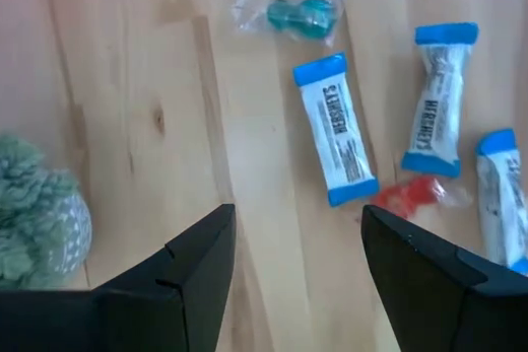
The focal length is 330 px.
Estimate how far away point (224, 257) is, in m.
0.090
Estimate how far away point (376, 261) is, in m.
0.095
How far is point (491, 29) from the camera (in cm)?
20.5
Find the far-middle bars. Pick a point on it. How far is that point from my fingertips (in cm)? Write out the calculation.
Where the fingertips would meet: pixel (308, 223), depth ≈ 10.9 cm
Far-middle bars: pixel (336, 130), depth ≈ 21.2 cm
Forward = object depth - fingertip depth = 21.2 - 10.9 = 10.3 cm
Right of the fingertips ≈ 2.8 cm
Down from the fingertips ≈ -4.2 cm
Straight-line distance = √(forward² + right² + down²) = √(10.3² + 2.8² + (-4.2)²) = 11.5 cm
